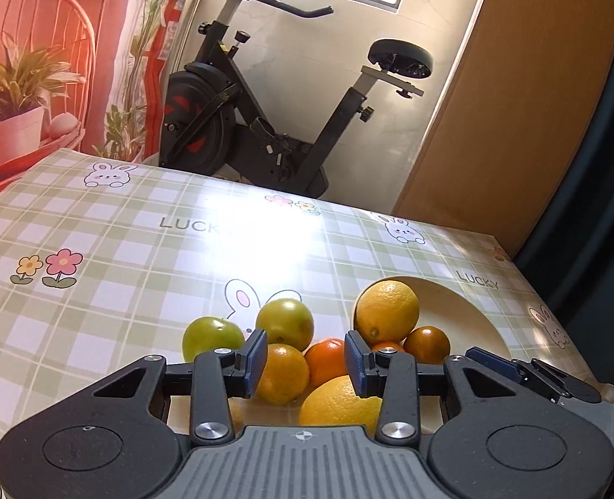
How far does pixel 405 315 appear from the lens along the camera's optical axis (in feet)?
0.820

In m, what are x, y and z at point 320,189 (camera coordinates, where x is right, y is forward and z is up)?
(0.048, 1.105, 0.210)

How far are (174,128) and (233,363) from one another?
1229 millimetres

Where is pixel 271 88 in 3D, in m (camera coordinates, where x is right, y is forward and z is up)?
(-0.149, 1.236, 0.693)

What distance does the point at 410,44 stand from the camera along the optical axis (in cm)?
67.0

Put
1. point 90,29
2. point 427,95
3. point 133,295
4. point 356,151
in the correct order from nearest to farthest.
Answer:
1. point 133,295
2. point 90,29
3. point 427,95
4. point 356,151

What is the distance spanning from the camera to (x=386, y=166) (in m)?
1.338

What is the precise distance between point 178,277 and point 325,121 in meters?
1.149

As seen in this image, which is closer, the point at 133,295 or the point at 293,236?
the point at 133,295

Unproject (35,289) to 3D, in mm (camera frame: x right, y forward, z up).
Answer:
(-241, 202, -32)

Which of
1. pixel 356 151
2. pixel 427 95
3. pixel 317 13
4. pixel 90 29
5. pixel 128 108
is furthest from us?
pixel 356 151

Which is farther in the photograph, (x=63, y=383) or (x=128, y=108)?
(x=128, y=108)

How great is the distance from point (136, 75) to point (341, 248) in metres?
0.831

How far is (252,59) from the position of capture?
1182mm

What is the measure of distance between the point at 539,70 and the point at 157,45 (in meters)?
1.039

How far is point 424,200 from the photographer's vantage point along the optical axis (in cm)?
65.4

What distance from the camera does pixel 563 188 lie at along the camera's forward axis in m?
0.501

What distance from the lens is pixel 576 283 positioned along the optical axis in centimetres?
45.8

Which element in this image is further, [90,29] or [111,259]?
[90,29]

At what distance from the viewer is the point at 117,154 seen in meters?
0.774

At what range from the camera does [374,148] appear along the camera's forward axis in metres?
1.293

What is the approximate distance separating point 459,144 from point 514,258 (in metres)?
0.296

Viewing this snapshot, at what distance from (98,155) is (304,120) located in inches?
34.20
